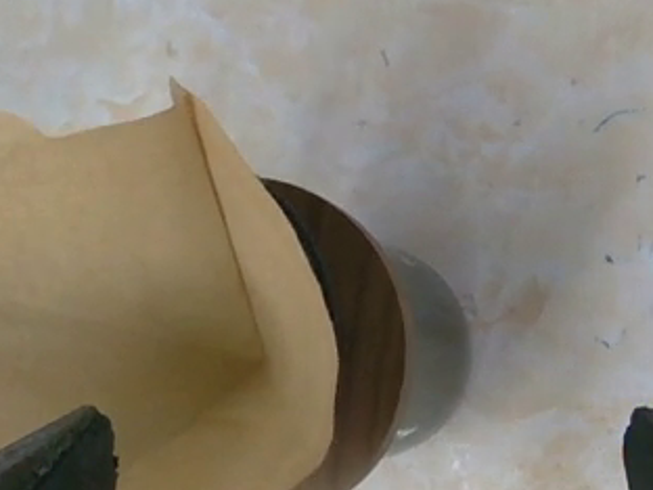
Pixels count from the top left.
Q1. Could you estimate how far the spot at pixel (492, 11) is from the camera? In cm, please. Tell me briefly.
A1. 39.3 cm or so.

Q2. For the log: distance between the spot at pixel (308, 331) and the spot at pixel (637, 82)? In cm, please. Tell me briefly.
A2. It comes to 24.5 cm.

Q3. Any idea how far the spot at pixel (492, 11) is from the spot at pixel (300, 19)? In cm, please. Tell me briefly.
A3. ~8.9 cm

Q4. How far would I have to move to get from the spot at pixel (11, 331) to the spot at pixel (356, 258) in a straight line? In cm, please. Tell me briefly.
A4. Just about 8.9 cm.

